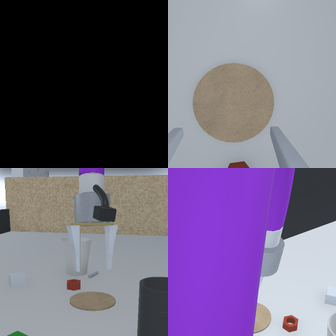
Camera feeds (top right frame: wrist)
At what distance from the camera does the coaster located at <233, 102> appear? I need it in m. 0.170 metres
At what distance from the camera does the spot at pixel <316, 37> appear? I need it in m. 0.177 metres
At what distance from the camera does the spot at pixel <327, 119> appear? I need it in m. 0.192 metres
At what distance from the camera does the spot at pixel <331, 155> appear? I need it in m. 0.199 metres
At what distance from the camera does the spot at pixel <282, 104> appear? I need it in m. 0.182 metres
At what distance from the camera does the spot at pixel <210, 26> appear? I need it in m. 0.161 metres
